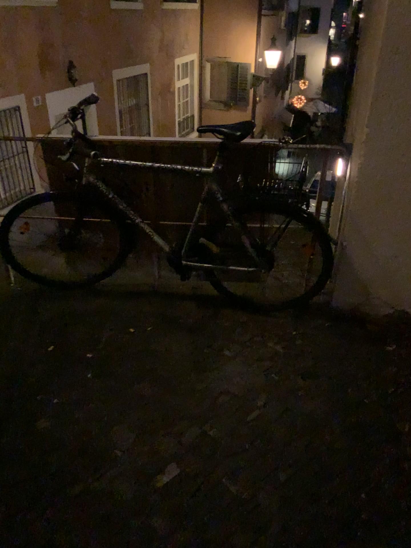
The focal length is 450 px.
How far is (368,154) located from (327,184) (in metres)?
1.52

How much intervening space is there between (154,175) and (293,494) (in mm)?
1661

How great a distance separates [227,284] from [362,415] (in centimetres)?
119

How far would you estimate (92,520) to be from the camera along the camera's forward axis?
151 cm

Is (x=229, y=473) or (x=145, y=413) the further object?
(x=145, y=413)

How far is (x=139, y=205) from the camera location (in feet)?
8.41

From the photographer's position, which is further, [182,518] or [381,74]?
[381,74]

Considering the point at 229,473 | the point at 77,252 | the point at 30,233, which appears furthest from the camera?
the point at 77,252

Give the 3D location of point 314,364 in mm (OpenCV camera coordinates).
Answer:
(534, 465, 2191)

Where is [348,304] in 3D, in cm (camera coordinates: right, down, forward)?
(79, 20, 247)

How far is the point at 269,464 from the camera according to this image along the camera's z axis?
66.2 inches

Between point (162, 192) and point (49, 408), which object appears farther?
point (162, 192)

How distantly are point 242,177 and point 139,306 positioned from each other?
0.98 m

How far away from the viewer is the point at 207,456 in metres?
1.72

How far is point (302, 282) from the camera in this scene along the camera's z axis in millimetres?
2701

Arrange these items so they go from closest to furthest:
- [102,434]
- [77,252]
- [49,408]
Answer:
[102,434] < [49,408] < [77,252]

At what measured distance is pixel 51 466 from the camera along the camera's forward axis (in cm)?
168

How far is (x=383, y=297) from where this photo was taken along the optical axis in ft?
7.68

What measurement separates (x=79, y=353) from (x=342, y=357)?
4.30ft

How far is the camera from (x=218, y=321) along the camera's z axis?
2.49 m

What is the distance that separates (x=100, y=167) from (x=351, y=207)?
1.36 metres

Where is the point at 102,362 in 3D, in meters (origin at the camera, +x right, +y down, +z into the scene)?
(-0.50, 0.46, 2.20)

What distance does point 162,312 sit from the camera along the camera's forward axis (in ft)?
8.44
